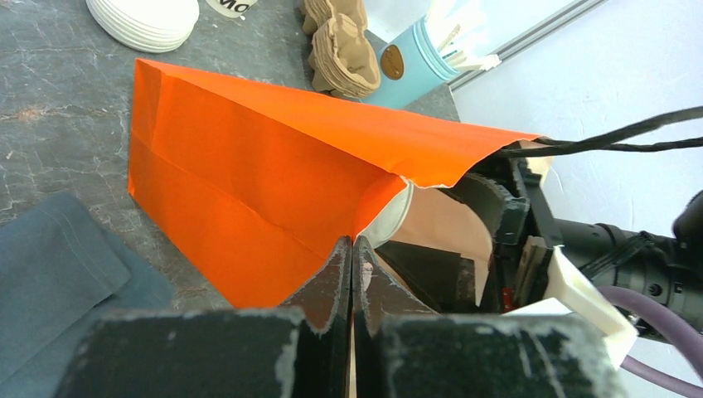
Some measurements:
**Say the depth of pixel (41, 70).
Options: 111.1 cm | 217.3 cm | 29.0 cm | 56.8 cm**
29.0 cm

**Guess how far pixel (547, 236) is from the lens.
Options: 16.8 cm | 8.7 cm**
16.8 cm

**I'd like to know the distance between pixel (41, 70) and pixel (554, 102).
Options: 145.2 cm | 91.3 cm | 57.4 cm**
91.3 cm

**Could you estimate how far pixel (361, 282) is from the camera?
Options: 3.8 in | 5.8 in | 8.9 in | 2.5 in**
3.8 in

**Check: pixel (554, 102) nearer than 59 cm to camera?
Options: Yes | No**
No

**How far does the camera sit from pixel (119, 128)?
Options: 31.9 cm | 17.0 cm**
31.9 cm

